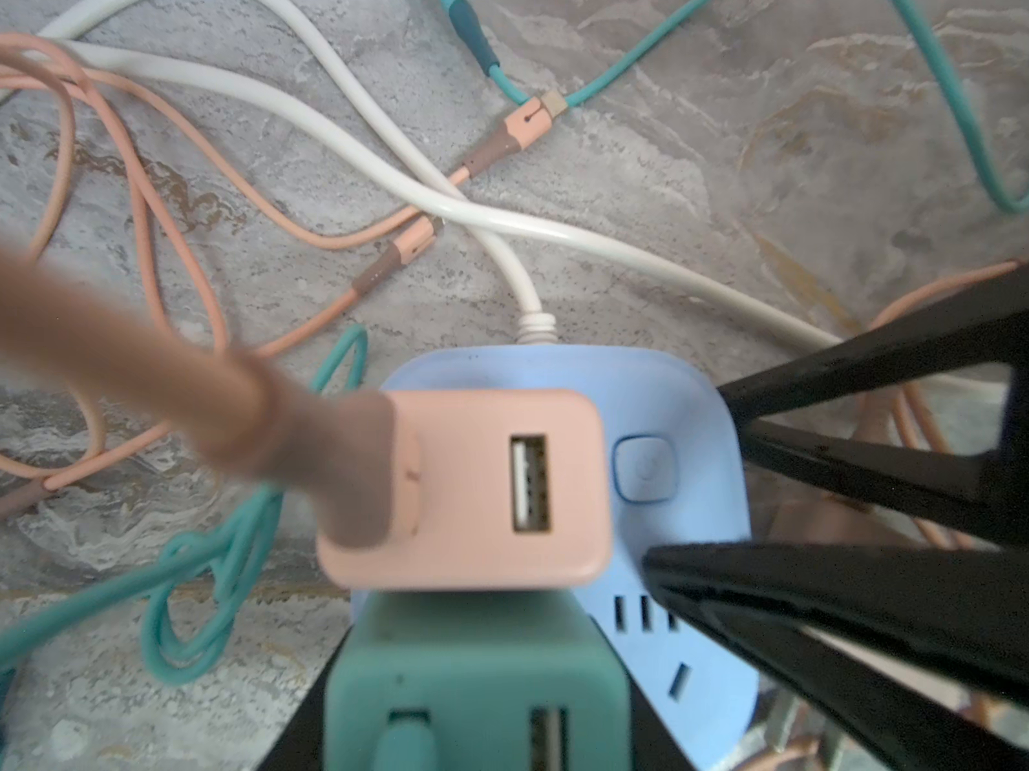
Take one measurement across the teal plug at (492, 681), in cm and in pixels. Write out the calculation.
Physical size: about 3.9 cm
Edge pixels: (328, 681), (627, 681)
Size in pixels = 627 - 328 = 299 px
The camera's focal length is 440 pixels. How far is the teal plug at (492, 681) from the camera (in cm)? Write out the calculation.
Distance = focal length * physical size / size in pixels = 440 * 3.9 / 299 = 5.7 cm
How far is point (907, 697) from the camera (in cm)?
7.8
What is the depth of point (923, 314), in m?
0.092
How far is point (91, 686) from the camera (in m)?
0.126
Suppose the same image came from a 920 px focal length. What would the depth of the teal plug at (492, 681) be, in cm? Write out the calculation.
Distance = focal length * physical size / size in pixels = 920 * 3.9 / 299 = 12.0 cm
